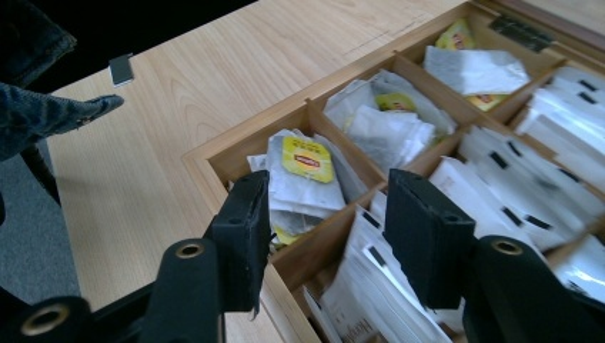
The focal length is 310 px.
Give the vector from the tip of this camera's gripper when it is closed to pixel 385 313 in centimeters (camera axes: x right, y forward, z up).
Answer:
(2.6, 1.5, -5.2)

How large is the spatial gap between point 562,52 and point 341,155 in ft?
0.490

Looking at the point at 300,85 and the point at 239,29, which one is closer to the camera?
the point at 300,85

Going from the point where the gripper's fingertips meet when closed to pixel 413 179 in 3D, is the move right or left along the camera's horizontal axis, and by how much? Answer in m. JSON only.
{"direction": "right", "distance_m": 0.024}

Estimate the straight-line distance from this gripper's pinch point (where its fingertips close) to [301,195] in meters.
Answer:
0.038

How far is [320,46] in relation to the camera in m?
0.328

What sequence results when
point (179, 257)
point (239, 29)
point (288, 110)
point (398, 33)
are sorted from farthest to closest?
point (239, 29)
point (398, 33)
point (288, 110)
point (179, 257)

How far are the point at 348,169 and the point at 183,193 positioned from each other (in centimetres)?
14.2

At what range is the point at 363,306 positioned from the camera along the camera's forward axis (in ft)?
0.435

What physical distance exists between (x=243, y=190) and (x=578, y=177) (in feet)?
0.496

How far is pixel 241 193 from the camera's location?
0.087 meters

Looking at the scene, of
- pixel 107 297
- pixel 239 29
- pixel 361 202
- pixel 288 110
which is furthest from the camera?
pixel 239 29

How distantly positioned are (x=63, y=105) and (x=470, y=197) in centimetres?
20.4

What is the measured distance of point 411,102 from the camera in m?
0.183

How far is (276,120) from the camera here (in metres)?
0.179

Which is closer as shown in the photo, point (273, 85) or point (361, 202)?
point (361, 202)

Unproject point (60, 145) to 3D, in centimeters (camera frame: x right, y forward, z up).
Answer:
(-22.6, 28.8, 2.4)

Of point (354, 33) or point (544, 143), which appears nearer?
point (544, 143)

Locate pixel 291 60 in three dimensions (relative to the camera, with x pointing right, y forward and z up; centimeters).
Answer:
(-1.1, 31.9, 11.4)

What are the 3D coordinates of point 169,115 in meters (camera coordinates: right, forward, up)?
(-0.126, 0.294, 0.053)

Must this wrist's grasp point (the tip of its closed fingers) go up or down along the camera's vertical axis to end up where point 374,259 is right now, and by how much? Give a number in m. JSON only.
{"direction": "down", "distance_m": 0.032}

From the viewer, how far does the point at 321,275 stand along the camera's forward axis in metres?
0.172

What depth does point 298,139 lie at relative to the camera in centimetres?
17.9

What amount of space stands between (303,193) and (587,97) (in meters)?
0.176

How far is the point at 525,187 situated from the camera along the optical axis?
0.466ft

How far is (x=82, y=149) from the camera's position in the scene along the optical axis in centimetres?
28.2

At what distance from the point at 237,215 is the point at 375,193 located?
9.1 cm
